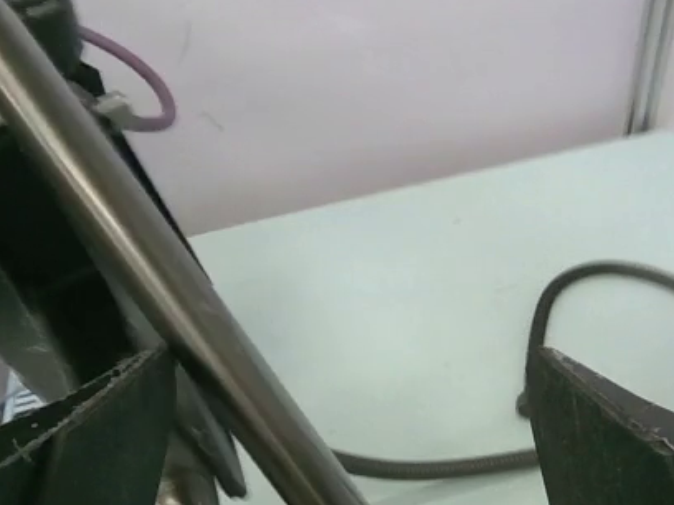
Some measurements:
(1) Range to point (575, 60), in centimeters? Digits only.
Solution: 87.6
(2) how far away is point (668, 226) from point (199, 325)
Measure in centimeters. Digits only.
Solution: 68.6
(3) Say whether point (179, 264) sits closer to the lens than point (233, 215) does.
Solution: yes
